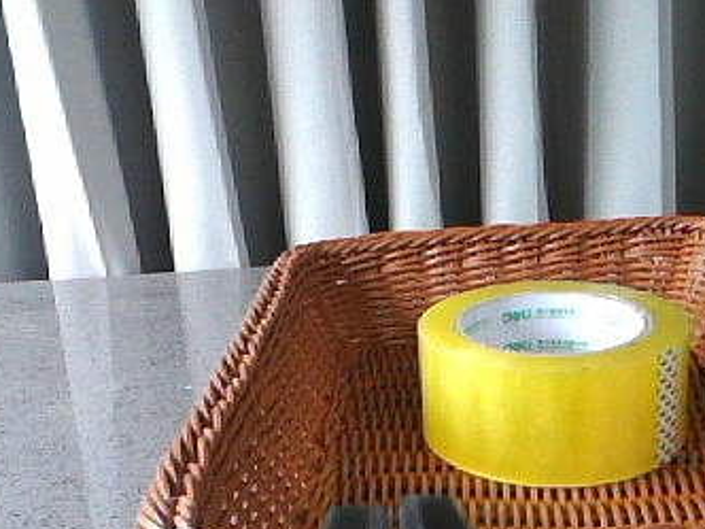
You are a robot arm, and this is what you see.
Is the surface at [614, 22] set back farther from the camera than the surface at [370, 249]?

Yes

Please tell me whether the surface at [328, 289] or the surface at [177, 3] is farther from the camera.

The surface at [177, 3]

0.3 metres — is the surface at [578, 270] closer than that to the camera?

No

